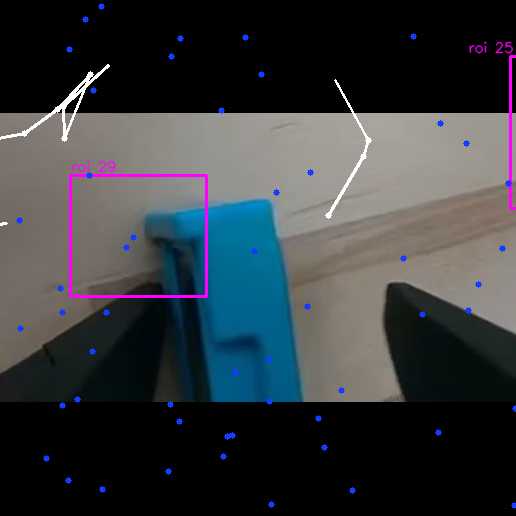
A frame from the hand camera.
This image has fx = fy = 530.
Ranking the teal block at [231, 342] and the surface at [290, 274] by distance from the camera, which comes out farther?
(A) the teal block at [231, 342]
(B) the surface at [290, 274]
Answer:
B
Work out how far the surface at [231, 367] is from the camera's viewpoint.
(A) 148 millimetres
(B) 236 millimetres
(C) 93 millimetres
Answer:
C
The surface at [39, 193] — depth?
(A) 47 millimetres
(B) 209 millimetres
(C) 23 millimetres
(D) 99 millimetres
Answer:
D
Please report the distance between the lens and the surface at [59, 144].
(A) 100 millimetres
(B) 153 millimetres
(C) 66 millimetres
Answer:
A
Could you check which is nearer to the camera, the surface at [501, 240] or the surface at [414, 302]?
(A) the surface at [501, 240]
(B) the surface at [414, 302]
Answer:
B
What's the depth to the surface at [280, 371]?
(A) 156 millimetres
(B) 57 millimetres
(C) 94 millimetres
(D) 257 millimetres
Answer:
C
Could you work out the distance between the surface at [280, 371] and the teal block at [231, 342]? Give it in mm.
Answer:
10 millimetres
